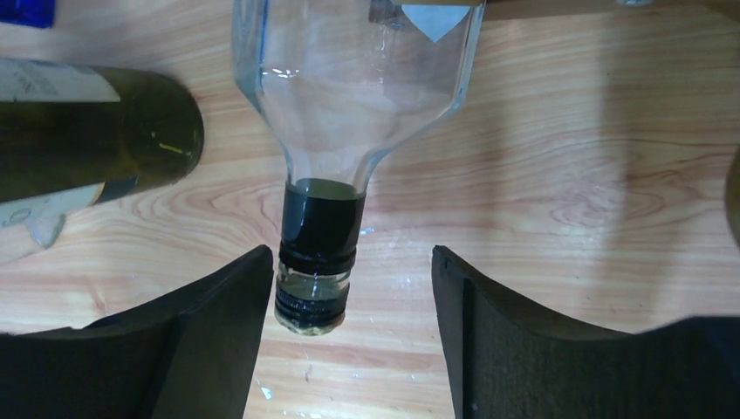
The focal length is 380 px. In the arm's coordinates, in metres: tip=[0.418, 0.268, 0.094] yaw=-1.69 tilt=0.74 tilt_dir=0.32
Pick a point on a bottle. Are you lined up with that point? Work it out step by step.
Bottle: at (352, 67)
Spot straight below the gripper: (351, 256)
Error right in the picture ≈ 0.014 m
Error up in the picture ≈ 0.066 m
Picture right, in the arm's axes = (cos(yaw), sin(yaw)) = (cos(-1.69), sin(-1.69)) = (-0.119, -0.993)
Picture up, in the arm's axes = (-sin(yaw), cos(yaw)) = (0.993, -0.119)
Move = error right × picture right + error up × picture up = 0.014 × (-0.119, -0.993) + 0.066 × (0.993, -0.119) = (0.064, -0.022) m
Goal = tip + move = (0.418, 0.268) + (0.064, -0.022) = (0.482, 0.246) m
Distance to move = √(0.064² + (-0.022)²) = 0.068 m
Lined up (within 0.02 m)? 0.068 ≥ 0.02, so no
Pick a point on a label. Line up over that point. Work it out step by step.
Label: at (34, 80)
Spot straight below the gripper: (351, 256)
Error right in the picture ≈ -0.137 m
Error up in the picture ≈ 0.070 m
Picture right, in the arm's axes = (cos(yaw), sin(yaw)) = (cos(-1.69), sin(-1.69)) = (-0.119, -0.993)
Picture up, in the arm's axes = (-sin(yaw), cos(yaw)) = (0.993, -0.119)
Move = error right × picture right + error up × picture up = -0.137 × (-0.119, -0.993) + 0.070 × (0.993, -0.119) = (0.086, 0.128) m
Goal = tip + move = (0.418, 0.268) + (0.086, 0.128) = (0.504, 0.396) m
Distance to move = √(0.086² + 0.128²) = 0.154 m
Lined up before the move (within 0.02 m)? 0.154 ≥ 0.02, so no
